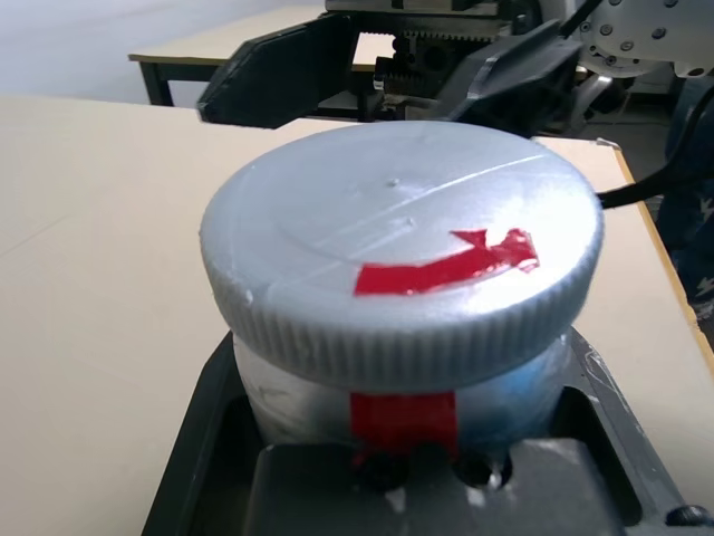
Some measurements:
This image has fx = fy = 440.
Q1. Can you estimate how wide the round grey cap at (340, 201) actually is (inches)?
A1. 2.3 inches

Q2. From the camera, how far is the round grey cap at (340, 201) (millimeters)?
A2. 74 millimeters

